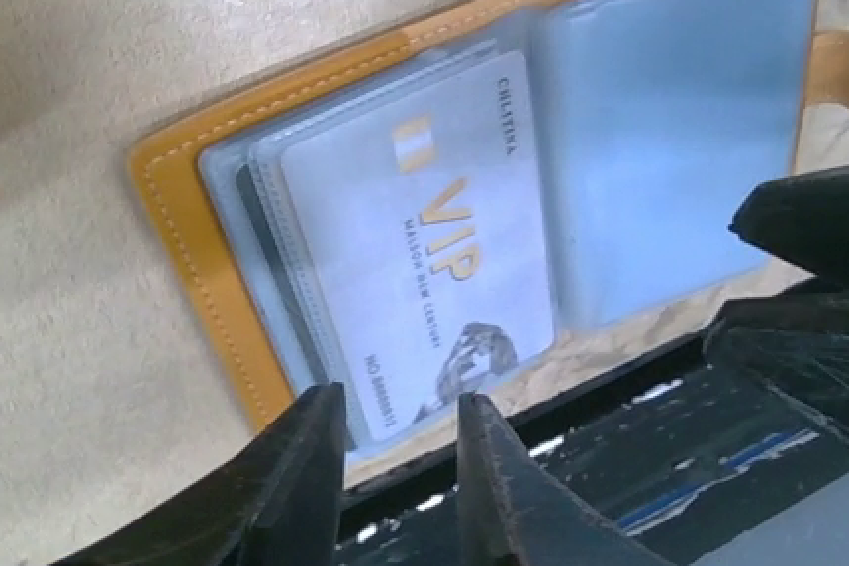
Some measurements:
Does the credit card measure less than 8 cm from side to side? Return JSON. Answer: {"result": true}
